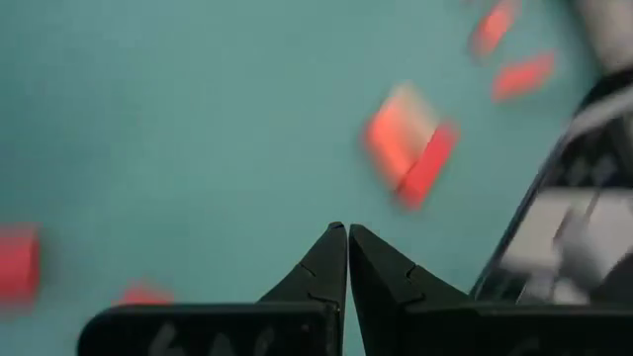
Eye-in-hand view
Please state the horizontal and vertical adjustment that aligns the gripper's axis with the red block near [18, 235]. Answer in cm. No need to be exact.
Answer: left by 18 centimetres; down by 3 centimetres
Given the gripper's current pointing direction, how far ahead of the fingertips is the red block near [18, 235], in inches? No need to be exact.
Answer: 2 inches
